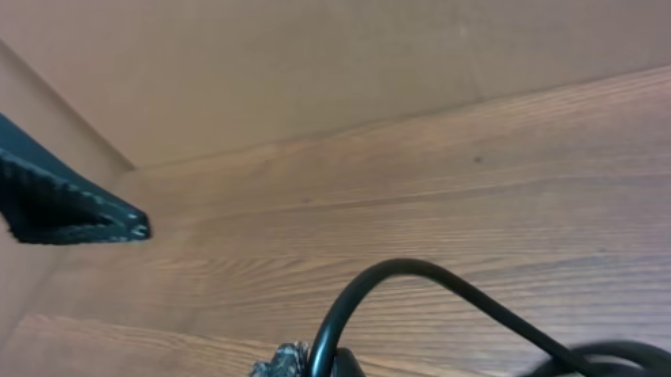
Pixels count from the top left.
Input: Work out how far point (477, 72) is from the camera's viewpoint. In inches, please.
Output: It's about 23.4 inches away.
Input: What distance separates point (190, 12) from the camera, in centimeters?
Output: The camera is 66.3 centimeters from point (190, 12).
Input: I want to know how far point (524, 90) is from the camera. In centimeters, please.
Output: 59.4 centimeters, roughly.
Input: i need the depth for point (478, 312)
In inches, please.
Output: 16.9 inches, roughly.
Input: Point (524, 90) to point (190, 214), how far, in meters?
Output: Roughly 0.586 meters.
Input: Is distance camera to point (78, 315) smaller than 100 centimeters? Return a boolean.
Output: True
